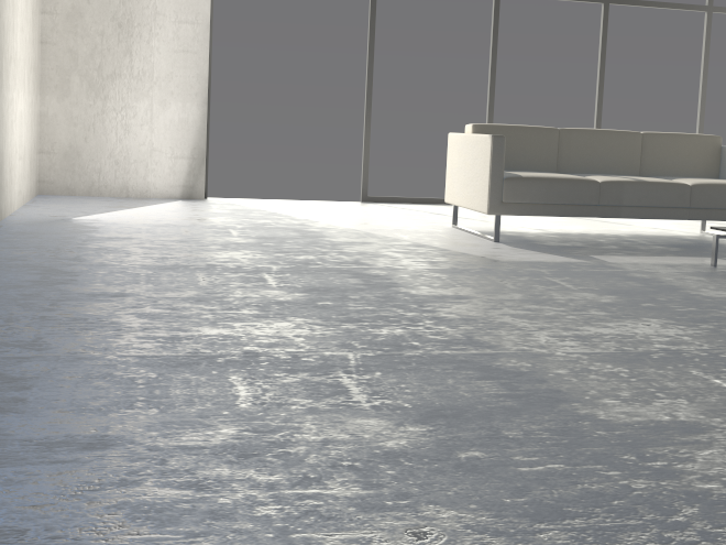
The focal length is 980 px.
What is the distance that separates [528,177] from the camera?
211 inches

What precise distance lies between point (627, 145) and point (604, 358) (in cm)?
372

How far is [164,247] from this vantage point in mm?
4550

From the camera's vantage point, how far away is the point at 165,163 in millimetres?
7252

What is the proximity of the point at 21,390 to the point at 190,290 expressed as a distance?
52.9 inches

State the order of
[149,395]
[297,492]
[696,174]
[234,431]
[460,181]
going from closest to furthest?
[297,492]
[234,431]
[149,395]
[460,181]
[696,174]

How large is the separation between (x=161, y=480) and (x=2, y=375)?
2.53 ft

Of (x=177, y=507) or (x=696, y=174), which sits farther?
(x=696, y=174)

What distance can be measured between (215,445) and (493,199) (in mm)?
3719

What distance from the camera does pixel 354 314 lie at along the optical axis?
314cm

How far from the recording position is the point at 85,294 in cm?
327

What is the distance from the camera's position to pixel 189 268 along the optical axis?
395cm

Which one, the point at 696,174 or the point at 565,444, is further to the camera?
the point at 696,174

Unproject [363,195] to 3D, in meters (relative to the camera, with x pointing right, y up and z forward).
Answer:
(0.00, 0.62, 7.78)

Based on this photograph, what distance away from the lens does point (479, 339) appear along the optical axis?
112 inches

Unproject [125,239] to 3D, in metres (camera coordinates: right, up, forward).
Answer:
(-1.16, 0.16, 4.77)

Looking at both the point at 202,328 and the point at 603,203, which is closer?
the point at 202,328

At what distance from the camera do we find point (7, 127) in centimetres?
542

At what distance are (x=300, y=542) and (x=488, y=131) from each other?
4.71m

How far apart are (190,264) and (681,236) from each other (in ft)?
11.6

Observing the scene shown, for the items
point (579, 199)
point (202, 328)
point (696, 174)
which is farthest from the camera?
point (696, 174)

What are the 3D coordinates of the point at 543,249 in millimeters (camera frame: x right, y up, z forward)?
(959, 124, 5164)

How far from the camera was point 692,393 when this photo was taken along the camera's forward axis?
7.72 feet
